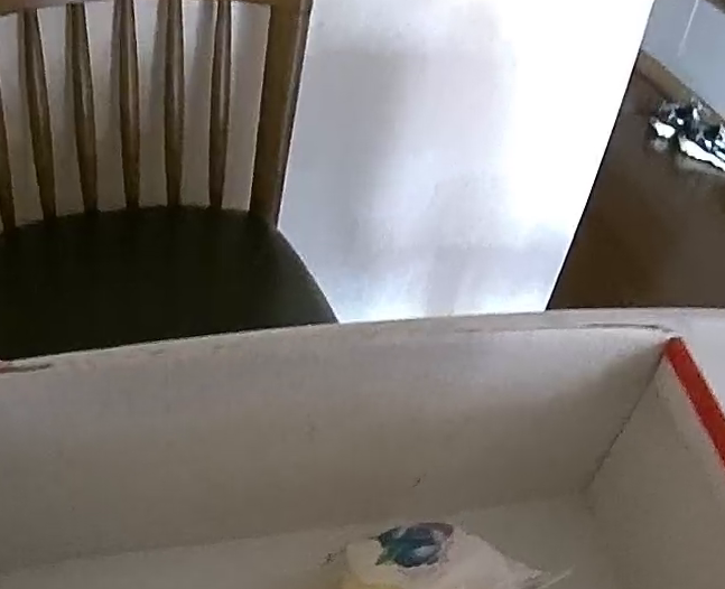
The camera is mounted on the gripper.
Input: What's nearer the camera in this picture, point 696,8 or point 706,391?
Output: Point 706,391.
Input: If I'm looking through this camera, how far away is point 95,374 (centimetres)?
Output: About 25.5 centimeters.
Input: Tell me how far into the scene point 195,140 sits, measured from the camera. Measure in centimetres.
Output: About 101.5 centimeters.
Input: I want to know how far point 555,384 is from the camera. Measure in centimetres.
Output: About 32.3 centimeters.
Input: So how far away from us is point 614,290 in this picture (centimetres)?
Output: About 188.0 centimeters.
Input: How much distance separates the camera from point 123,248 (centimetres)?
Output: About 97.8 centimeters.
